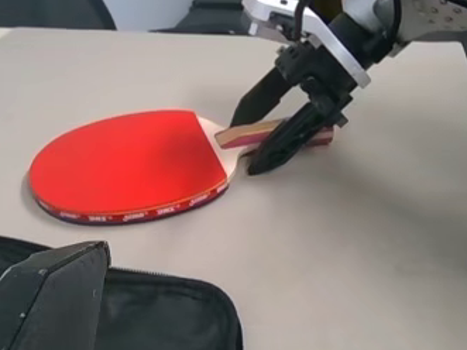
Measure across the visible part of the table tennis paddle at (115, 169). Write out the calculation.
Real size ≈ 17.3 cm
Endpoints: (30, 182), (248, 151)
Apparent size = sqrt((248 - 30)^2 + (182 - 151)^2) = 220 px
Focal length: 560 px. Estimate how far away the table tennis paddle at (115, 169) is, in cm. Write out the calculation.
Depth = focal length * real size / apparent size = 560 * 17.3 / 220 = 44.0 cm
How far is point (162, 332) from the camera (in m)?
0.305
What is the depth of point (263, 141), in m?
0.442
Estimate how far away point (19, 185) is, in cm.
44.2
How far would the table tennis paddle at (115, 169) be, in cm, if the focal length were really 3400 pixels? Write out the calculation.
Depth = focal length * real size / apparent size = 3400 * 17.3 / 220 = 267.4 cm
